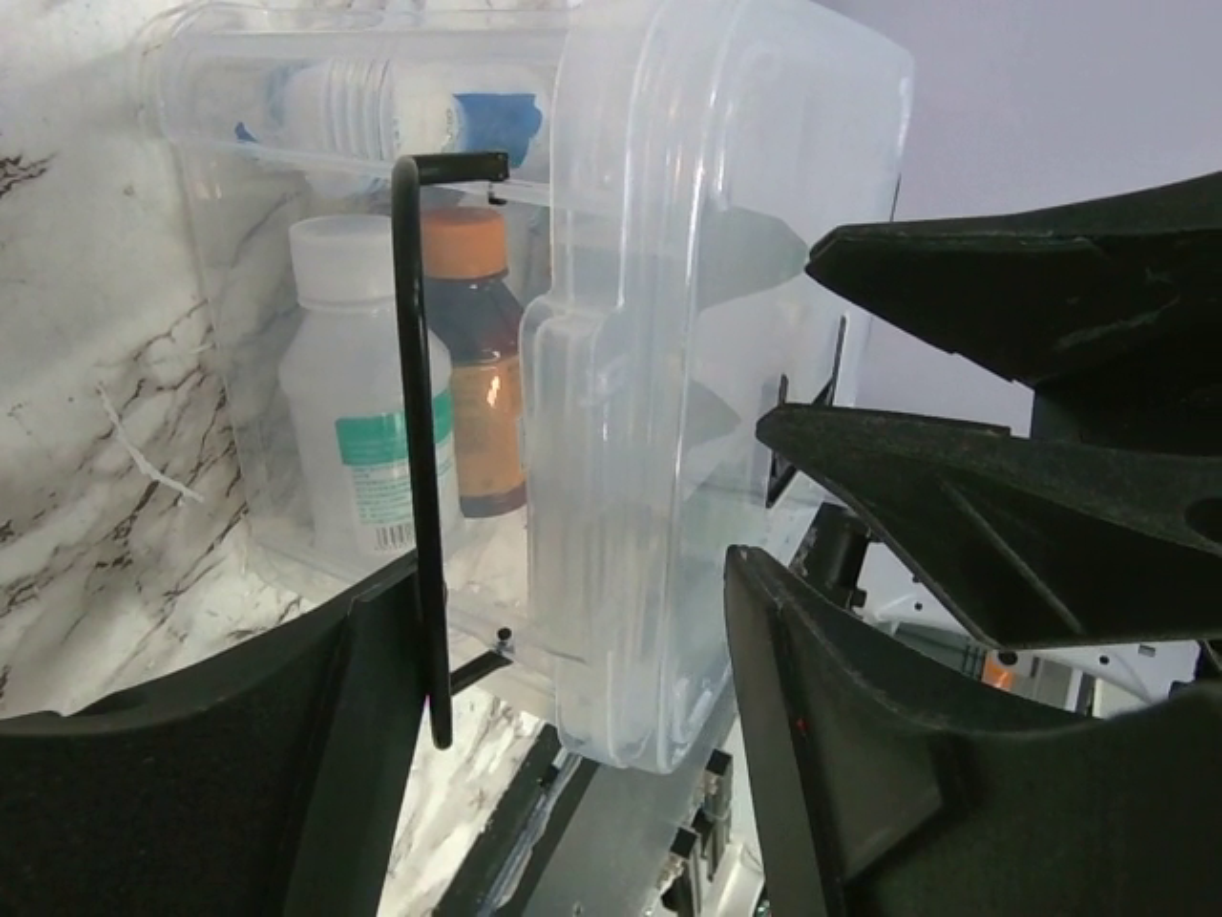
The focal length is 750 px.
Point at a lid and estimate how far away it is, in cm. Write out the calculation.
Pixel: (340, 253)
Edge pixels: (339, 217), (345, 303)
Span in pixels = sqrt((345 - 339)**2 + (303 - 217)**2) = 86 px
Actual span ~ 2.2 cm
Distance = focal length * actual span / span in pixels = 750 * 2.2 / 86 = 19.2 cm
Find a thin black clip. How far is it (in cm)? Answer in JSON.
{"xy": [413, 172], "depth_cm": 11.6}
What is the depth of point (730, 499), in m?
0.174
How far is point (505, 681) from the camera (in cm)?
17.8
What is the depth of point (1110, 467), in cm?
13.1
